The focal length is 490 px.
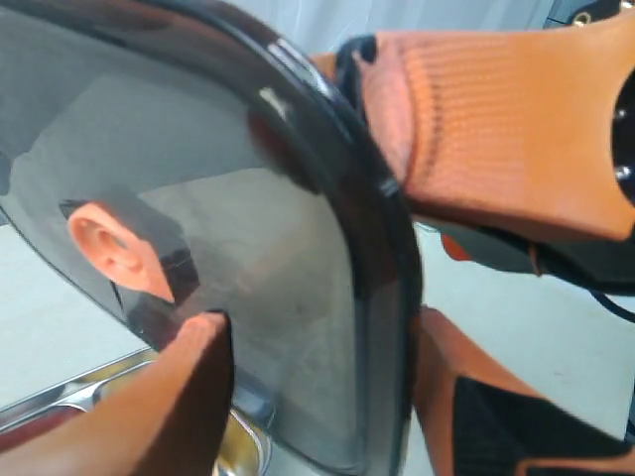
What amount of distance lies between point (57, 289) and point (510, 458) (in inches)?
22.27

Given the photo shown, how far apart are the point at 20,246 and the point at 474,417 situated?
0.626m

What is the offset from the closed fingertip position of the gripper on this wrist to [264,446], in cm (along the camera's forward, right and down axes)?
(24.4, -4.0, 13.9)

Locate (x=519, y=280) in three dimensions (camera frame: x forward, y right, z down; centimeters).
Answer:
(80.0, 33.0, 10.5)

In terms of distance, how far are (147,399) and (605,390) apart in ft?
2.257

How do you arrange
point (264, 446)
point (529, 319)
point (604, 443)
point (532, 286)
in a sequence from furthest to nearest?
point (532, 286) > point (529, 319) > point (264, 446) > point (604, 443)

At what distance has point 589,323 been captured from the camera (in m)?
0.740

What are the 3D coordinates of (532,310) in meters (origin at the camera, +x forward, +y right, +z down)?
(0.728, 0.319, 0.141)

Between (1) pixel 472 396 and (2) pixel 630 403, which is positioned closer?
(1) pixel 472 396

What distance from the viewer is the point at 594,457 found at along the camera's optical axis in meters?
0.061

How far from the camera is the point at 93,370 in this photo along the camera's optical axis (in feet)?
1.277

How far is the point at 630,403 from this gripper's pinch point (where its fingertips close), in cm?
64.8

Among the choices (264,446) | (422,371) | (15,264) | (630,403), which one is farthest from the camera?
(630,403)

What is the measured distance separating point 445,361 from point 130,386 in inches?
2.22

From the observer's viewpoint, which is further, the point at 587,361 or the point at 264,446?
the point at 587,361

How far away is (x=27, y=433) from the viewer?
353mm

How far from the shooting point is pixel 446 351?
0.094m

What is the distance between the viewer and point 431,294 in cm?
69.7

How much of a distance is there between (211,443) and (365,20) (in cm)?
111.7

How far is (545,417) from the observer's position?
73mm

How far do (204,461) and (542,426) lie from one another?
2.48 inches

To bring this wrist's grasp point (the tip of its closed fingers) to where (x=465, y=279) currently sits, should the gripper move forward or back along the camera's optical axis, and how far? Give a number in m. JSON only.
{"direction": "forward", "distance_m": 0.639}

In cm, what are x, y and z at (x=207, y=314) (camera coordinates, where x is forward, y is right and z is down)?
(11.1, -2.5, 2.3)

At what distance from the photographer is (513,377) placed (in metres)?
0.086

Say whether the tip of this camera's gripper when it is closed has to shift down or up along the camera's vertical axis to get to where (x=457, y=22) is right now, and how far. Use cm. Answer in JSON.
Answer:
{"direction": "up", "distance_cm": 55.5}

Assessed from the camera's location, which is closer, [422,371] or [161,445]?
[161,445]

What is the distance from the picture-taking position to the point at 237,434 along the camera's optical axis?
39.1 centimetres
